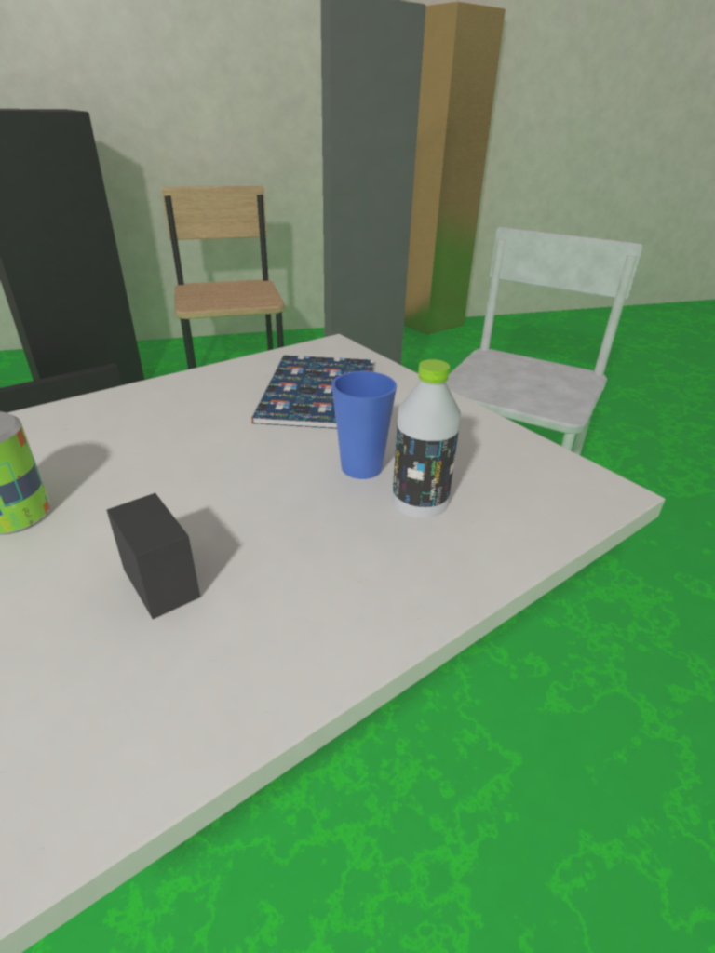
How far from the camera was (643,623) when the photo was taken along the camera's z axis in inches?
60.21

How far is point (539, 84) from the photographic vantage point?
118.37 inches

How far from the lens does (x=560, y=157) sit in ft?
10.666

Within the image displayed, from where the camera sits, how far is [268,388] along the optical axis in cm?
86.5

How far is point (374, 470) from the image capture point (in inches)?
26.77

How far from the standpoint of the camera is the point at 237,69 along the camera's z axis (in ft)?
8.617

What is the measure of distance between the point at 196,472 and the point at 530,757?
3.239ft

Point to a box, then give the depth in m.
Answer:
[155, 554], 0.462 m

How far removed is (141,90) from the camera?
101.36 inches

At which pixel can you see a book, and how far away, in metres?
[304, 391], 0.860 metres

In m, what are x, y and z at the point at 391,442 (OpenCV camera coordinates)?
(0.046, -0.046, 0.757)

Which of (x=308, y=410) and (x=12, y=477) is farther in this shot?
(x=308, y=410)

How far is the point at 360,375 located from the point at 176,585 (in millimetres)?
325

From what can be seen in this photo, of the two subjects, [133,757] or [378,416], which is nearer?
[133,757]

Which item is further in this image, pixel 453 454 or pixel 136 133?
pixel 136 133

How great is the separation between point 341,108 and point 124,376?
151.4 centimetres

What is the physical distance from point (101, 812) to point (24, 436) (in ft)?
1.221

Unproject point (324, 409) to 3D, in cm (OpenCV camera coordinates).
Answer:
(-4.8, -9.8, 81.3)

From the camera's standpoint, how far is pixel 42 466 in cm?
69.1
